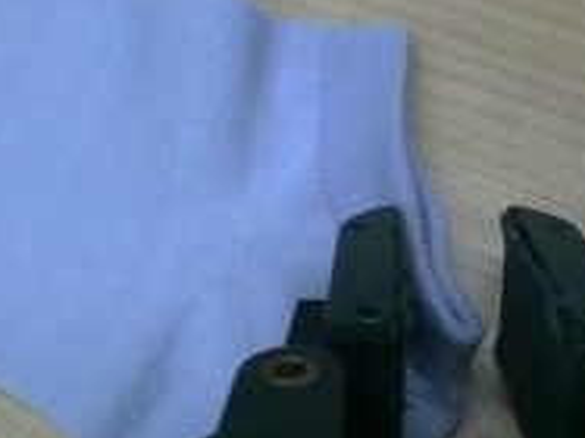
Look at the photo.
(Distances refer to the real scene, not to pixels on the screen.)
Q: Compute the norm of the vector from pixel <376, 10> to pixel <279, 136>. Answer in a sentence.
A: It's about 3.4 cm.
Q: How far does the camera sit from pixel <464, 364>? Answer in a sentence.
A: I'd estimate 8.9 cm.
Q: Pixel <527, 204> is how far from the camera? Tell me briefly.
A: 11.5 cm.
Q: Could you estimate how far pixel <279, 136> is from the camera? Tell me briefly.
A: About 13.0 cm.
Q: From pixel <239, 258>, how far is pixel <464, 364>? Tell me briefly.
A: roughly 3.5 cm
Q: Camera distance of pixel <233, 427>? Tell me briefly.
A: Looks like 6.2 cm.
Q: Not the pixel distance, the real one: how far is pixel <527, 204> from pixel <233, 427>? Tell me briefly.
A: About 7.4 cm.
